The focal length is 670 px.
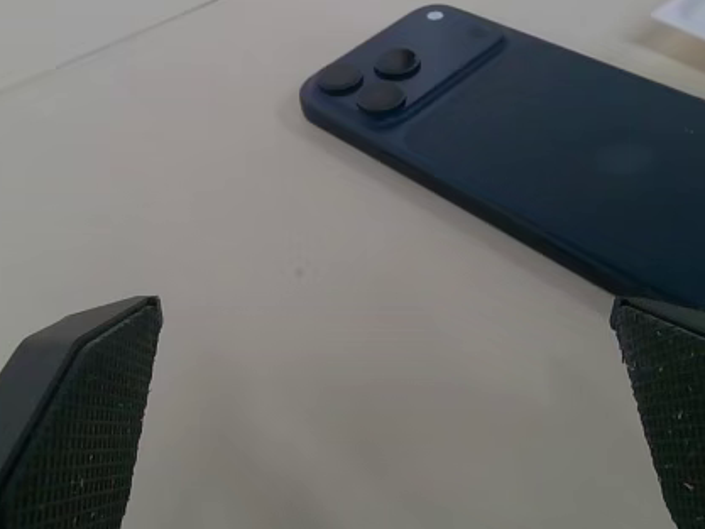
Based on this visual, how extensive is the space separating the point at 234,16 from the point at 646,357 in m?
0.240

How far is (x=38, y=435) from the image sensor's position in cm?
6.2

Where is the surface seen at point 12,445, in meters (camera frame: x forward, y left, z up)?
(0.060, 0.031, -0.017)

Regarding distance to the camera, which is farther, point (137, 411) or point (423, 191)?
point (423, 191)

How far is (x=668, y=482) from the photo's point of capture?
0.289 feet

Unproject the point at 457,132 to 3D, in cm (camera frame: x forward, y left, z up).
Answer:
(20.2, -3.2, 4.0)

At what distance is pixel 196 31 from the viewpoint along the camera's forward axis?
0.907ft

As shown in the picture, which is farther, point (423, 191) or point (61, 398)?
point (423, 191)

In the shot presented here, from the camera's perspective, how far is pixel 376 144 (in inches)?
8.11

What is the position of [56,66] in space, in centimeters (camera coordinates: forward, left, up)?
(26.8, 12.2, 8.2)

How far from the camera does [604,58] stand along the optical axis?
242 millimetres

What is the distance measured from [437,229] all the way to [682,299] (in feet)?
0.219

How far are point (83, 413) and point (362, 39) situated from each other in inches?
8.66

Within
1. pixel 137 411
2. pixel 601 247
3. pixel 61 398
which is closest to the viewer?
pixel 61 398

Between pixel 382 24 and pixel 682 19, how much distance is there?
111 mm

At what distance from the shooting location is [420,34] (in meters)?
0.236

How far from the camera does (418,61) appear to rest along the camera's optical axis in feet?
0.728

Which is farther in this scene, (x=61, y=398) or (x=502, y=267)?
(x=502, y=267)

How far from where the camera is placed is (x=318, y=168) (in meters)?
0.217

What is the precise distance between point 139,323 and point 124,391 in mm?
11

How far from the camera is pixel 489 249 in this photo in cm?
18.6

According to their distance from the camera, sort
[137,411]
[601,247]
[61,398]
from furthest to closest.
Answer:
[601,247]
[137,411]
[61,398]

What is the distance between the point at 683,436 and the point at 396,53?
0.570 feet
